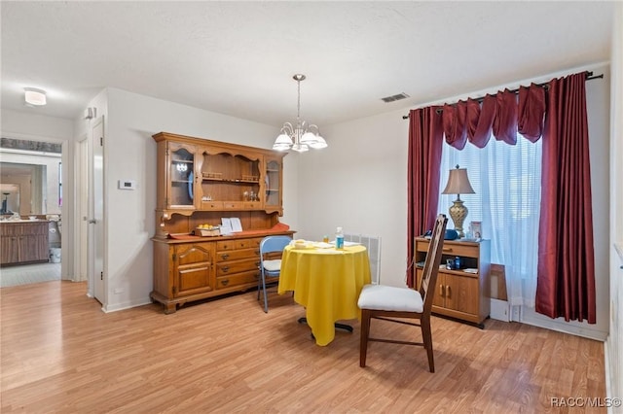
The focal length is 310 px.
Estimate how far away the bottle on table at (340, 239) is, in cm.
290.8
